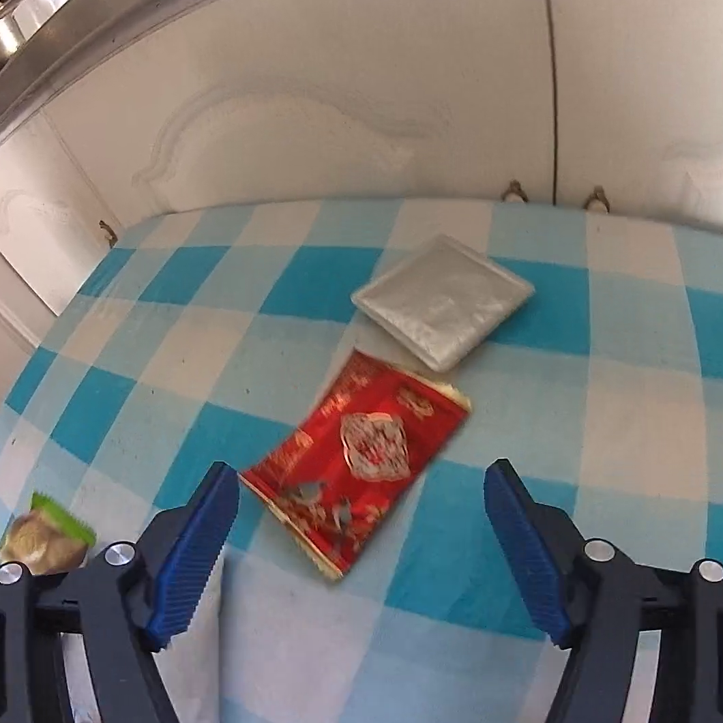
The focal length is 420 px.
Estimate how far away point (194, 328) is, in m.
0.226
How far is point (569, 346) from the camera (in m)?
0.164
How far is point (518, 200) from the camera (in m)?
0.229
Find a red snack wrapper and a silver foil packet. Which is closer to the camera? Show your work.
Red snack wrapper: pixel (363, 462), depth ~ 14.5 cm
Silver foil packet: pixel (445, 301), depth ~ 18.5 cm
Compare the depths: 14.5 < 18.5
Closer: red snack wrapper
